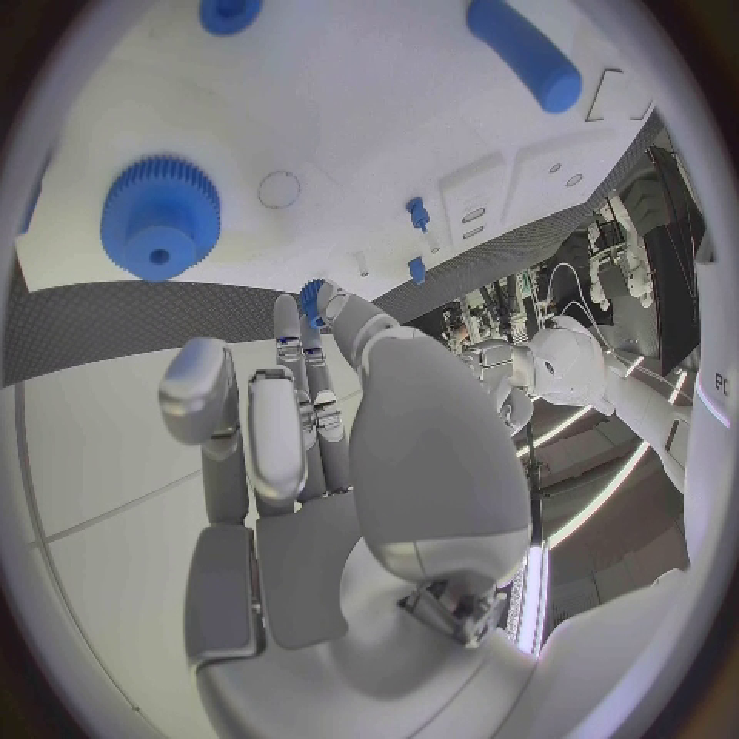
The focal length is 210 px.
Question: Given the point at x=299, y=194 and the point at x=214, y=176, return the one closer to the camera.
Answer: point at x=214, y=176

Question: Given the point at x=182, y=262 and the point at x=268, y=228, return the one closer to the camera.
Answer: point at x=182, y=262

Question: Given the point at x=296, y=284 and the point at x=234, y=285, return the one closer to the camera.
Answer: point at x=234, y=285

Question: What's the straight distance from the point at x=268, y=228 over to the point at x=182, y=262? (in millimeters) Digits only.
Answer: 59

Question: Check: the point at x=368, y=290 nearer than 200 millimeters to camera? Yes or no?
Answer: no

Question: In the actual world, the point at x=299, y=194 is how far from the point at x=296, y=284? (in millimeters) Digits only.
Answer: 106

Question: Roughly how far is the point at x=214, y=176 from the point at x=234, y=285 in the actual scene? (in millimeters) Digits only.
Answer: 105

